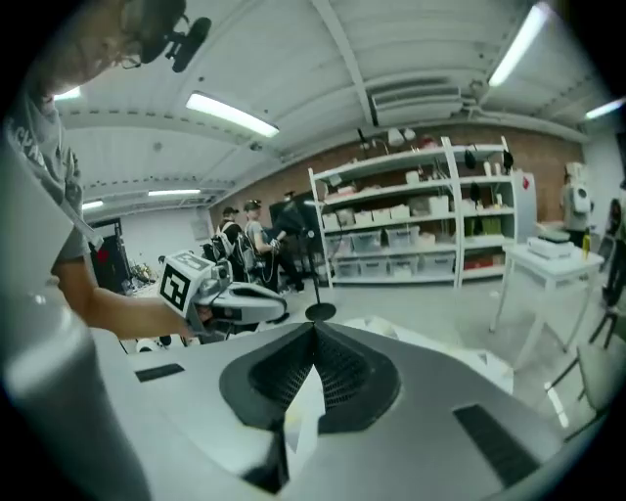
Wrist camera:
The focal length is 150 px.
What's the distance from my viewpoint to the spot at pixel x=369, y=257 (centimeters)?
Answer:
217.2 centimeters.
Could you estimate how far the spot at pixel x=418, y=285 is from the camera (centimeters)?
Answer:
195.8 centimeters.
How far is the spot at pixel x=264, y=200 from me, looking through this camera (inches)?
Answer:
138.0 inches.
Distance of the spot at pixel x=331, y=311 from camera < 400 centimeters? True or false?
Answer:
True.
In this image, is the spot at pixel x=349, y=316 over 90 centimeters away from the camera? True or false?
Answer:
True.
